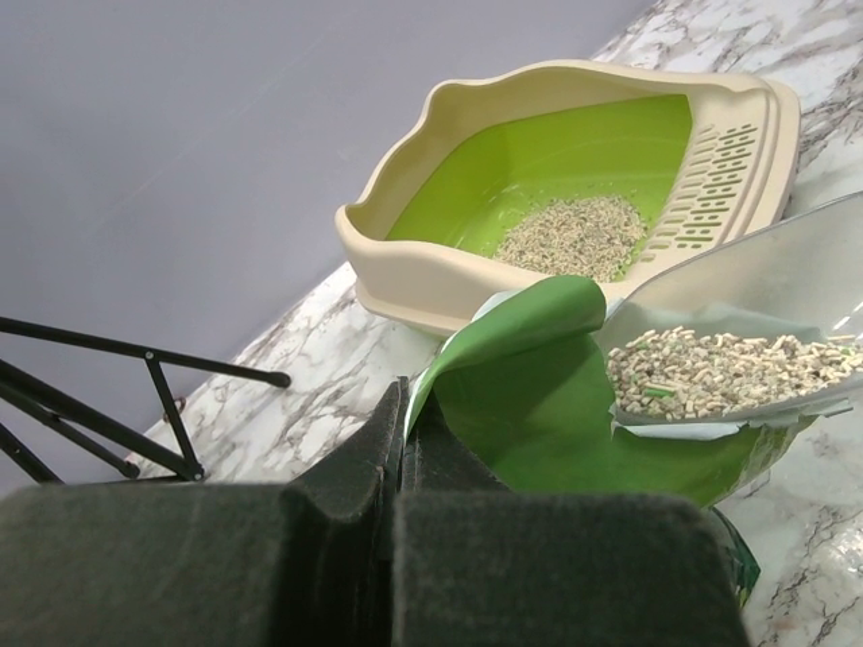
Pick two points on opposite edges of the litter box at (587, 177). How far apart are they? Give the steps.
Real span ~ 35.5 cm
Opposite edges: (338, 231), (798, 132)
Span in pixels = sqrt((798 - 338)**2 + (231 - 132)**2) = 471 px
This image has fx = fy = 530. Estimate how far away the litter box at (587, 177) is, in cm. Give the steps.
Depth = focal length * real span / span in pixels = 530 * 35.5 / 471 = 39.9 cm
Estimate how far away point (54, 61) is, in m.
0.519
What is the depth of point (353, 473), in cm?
8.5
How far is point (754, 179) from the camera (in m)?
0.344
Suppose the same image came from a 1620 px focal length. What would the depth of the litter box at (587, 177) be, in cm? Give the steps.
Depth = focal length * real span / span in pixels = 1620 * 35.5 / 471 = 122.1 cm
